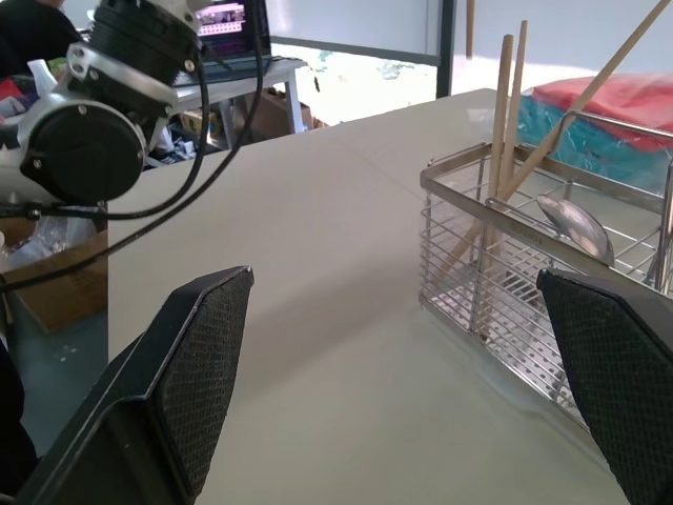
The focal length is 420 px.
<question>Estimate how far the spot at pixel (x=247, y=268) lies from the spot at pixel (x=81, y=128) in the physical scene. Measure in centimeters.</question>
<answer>20.7 cm</answer>
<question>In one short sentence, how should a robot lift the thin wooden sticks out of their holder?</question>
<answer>Grip them gently near the top and pull them up along their length so they don't snag on the wires.</answer>
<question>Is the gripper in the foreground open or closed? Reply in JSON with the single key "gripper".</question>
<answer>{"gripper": "open"}</answer>
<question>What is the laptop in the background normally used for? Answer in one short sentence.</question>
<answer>It is normally used for computing tasks such as running programs and viewing information.</answer>
